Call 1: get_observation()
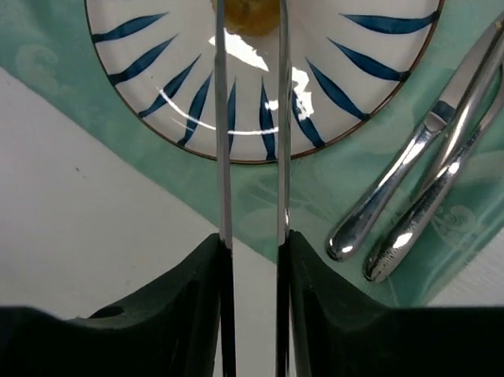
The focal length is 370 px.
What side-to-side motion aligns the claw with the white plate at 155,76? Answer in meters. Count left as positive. 0.064
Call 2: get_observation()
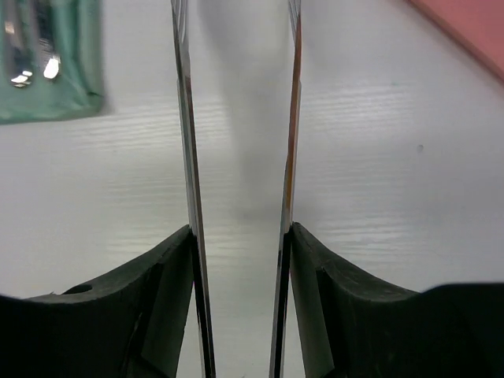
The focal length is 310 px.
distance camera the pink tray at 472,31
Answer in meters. 0.185
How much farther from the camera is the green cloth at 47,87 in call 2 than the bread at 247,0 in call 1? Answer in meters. 0.032
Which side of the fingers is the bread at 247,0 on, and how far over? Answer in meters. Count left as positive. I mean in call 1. 0.005
